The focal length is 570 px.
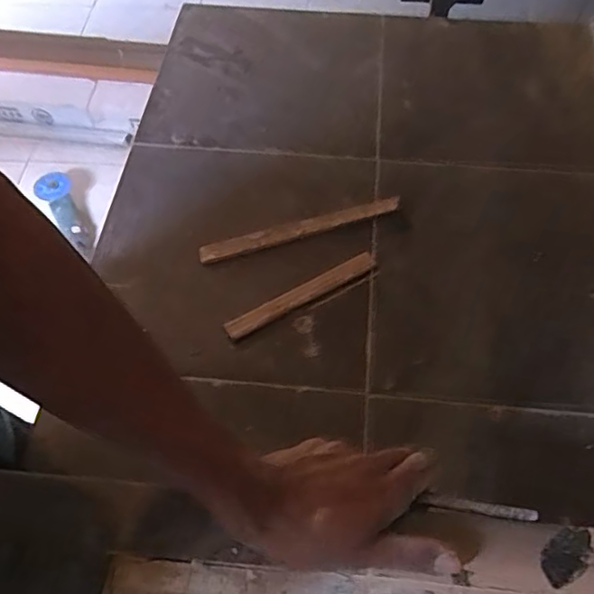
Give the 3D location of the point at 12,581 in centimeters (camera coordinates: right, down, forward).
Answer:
(-18.8, 18.8, 37.8)

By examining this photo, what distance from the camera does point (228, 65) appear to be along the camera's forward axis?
2.588ft

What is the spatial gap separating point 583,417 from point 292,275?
1.048 ft

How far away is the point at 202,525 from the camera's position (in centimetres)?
39.3

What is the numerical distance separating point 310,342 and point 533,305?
0.773ft

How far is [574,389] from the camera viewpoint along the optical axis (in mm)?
537

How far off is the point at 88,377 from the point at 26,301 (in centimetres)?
5.0

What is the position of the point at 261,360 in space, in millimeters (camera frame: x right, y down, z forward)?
(-34, 61, 547)

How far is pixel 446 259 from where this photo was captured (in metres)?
0.622

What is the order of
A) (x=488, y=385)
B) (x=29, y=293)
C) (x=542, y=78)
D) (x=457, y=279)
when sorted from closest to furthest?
(x=29, y=293), (x=488, y=385), (x=457, y=279), (x=542, y=78)

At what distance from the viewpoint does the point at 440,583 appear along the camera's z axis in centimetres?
37.6

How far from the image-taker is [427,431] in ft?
1.676

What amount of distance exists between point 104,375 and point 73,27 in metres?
2.650

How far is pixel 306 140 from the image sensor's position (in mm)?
700

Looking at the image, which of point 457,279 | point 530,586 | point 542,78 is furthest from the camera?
point 542,78

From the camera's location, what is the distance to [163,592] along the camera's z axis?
380 mm

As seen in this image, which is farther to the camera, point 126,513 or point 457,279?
point 457,279

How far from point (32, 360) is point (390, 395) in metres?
0.337

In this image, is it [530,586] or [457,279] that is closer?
[530,586]

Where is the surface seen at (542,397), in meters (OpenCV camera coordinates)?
(0.228, 0.094, 0.533)

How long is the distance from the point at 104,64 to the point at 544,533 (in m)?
1.916

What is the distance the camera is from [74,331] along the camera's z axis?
0.899 feet

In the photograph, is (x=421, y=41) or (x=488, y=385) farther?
(x=421, y=41)
